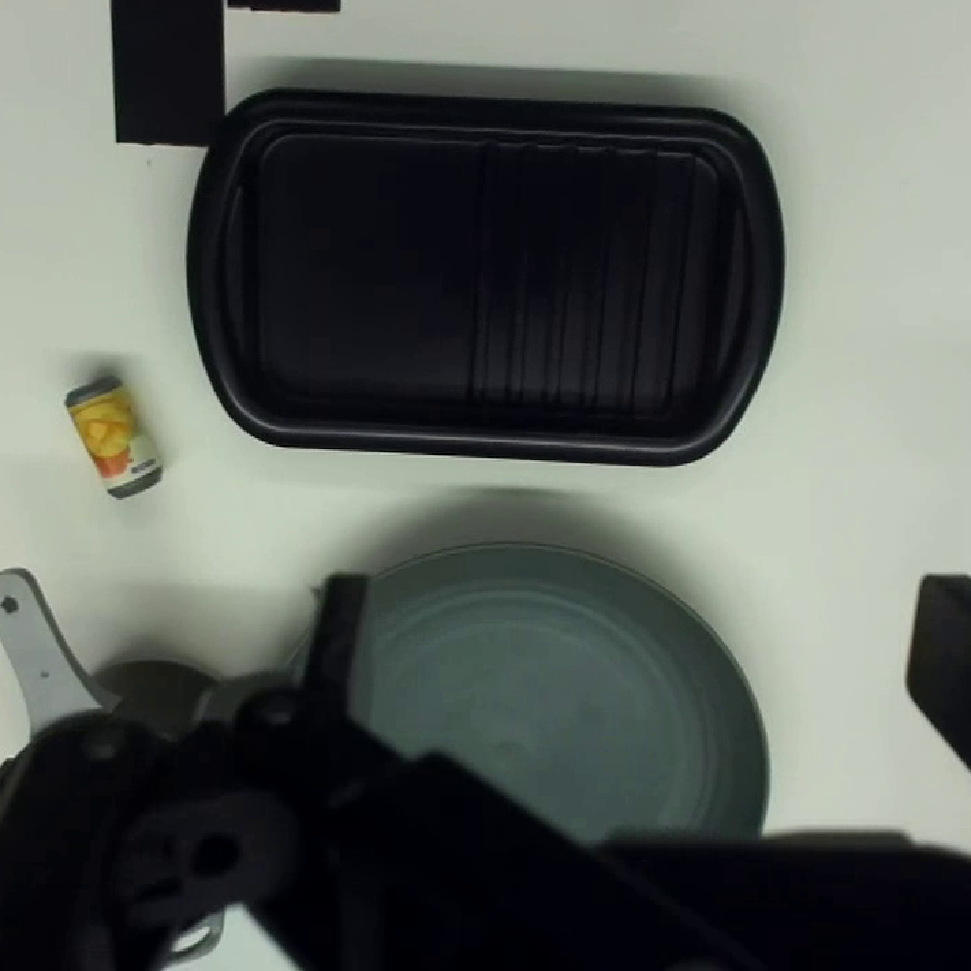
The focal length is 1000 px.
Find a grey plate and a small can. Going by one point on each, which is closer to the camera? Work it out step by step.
Grey plate: at (529, 684), depth: about 50.7 cm
Small can: at (116, 439), depth: about 45.9 cm
Comparison: 45.9 < 50.7
Answer: small can
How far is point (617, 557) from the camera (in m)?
0.49
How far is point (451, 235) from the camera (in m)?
0.45
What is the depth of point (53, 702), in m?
0.44
